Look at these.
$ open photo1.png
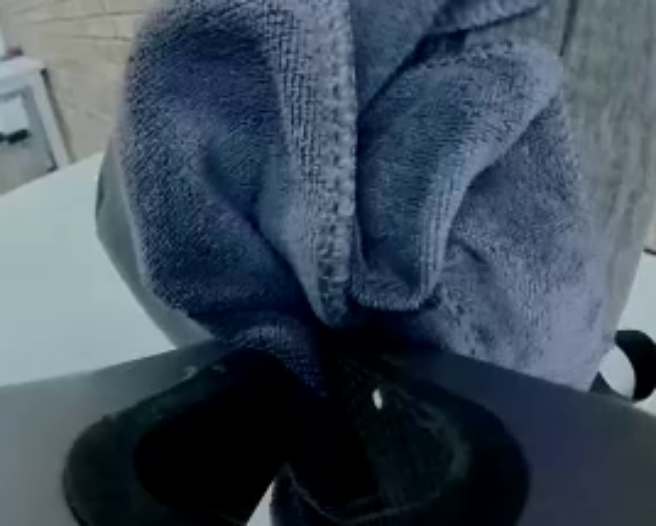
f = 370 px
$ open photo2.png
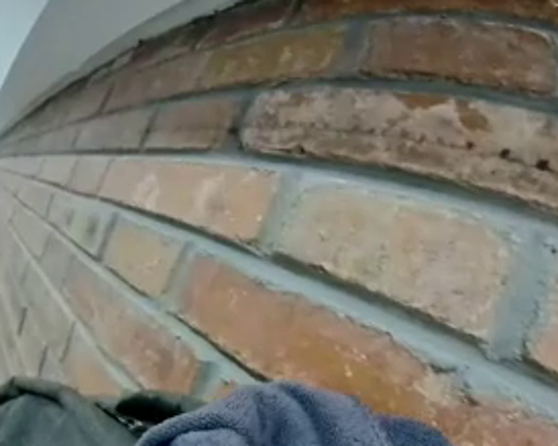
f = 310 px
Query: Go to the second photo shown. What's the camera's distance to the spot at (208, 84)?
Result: 260 mm
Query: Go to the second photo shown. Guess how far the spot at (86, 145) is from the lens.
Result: 395 mm
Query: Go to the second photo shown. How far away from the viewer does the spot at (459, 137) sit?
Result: 134 mm
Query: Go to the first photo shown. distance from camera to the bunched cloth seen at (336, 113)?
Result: 82 mm
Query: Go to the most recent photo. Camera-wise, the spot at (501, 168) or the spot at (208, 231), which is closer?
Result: the spot at (501, 168)
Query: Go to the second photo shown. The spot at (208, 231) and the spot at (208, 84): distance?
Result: 140 mm
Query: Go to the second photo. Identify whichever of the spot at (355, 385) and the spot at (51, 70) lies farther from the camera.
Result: the spot at (51, 70)
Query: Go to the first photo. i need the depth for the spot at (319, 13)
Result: 73 mm
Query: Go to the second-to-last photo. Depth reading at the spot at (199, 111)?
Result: 86 mm
